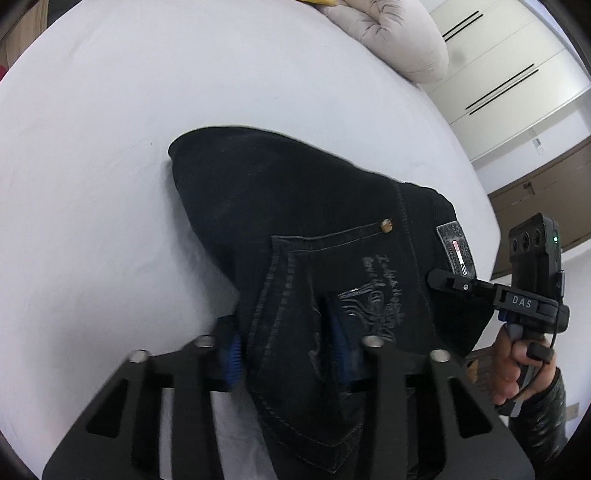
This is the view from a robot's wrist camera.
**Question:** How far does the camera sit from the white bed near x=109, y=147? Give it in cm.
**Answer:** Around 11.7 centimetres

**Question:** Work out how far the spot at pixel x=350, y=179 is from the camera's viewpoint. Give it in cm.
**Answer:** Around 17.6 centimetres

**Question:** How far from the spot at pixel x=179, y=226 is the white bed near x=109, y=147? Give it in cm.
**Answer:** Around 8.8 centimetres

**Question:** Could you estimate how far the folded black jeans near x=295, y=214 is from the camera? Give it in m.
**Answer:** Around 0.141 metres

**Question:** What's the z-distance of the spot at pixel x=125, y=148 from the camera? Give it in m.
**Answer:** Around 0.124 metres

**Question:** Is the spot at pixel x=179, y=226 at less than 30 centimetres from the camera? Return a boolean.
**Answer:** True

